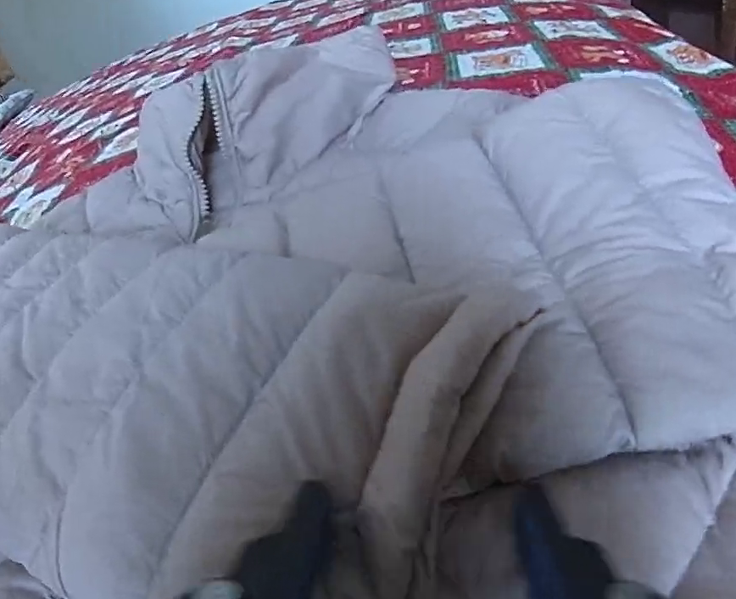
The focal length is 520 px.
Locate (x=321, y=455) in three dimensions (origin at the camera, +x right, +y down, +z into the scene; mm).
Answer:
(-12, 39, 128)

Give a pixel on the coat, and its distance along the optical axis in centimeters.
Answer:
[423, 396], 12.9 centimeters

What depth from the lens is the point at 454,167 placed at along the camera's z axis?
0.213 m

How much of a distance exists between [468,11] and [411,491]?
0.661 m

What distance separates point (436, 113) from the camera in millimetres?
306

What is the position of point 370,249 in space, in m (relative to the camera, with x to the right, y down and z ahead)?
(0.001, -0.020, 0.206)

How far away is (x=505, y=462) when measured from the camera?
127 mm

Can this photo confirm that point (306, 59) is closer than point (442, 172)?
No

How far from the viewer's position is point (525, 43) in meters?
0.465

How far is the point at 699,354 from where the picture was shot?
0.120 metres

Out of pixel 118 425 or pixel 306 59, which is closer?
pixel 118 425

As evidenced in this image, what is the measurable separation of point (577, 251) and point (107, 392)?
0.542 feet

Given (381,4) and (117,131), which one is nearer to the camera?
(117,131)

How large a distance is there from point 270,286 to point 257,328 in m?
0.022

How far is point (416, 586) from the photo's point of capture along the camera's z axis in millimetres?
112

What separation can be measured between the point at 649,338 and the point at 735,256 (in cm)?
5.3

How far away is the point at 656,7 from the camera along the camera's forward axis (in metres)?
2.977

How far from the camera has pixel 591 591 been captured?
0.220 ft
